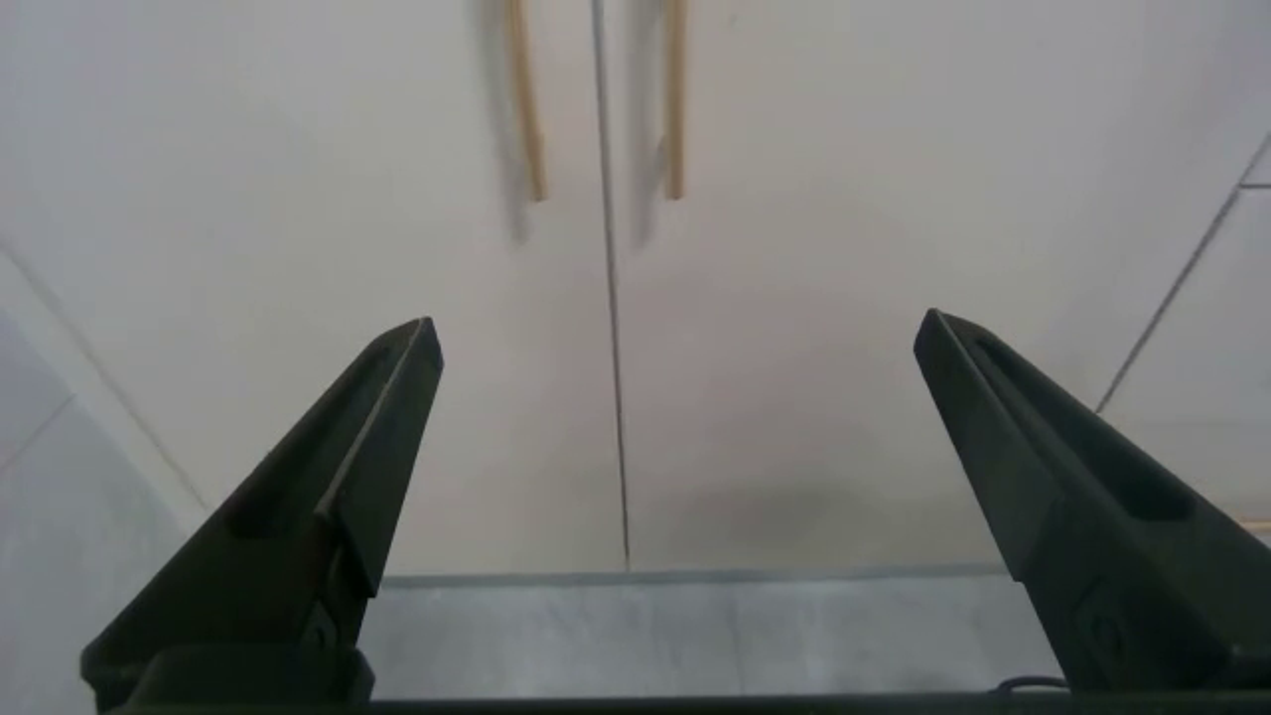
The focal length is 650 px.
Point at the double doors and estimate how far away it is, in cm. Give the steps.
Pixel: (795, 298)
Opposite edges: (44, 286), (1168, 286)
Size in the image = 1168 - 44 = 1124 px
Physical size ≈ 78.3 cm
Depth = focal length * physical size / size in the image = 650 * 78.3 / 1124 = 45.3 cm
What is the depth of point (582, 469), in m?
0.580
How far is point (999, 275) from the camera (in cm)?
43.8
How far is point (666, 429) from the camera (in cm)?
54.5
